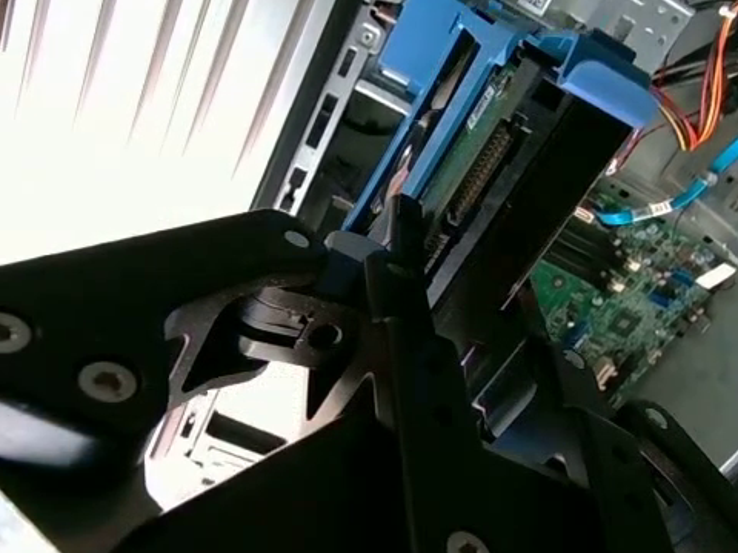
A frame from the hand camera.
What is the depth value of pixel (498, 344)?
13.5 cm
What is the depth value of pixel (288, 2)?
41.8 cm
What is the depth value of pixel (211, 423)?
38.1 cm
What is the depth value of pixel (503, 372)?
13.3 cm
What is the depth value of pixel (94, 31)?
43.4 cm
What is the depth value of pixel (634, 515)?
8.0 cm
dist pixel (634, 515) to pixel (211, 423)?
33.5 cm
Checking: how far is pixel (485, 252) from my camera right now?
12.7 cm
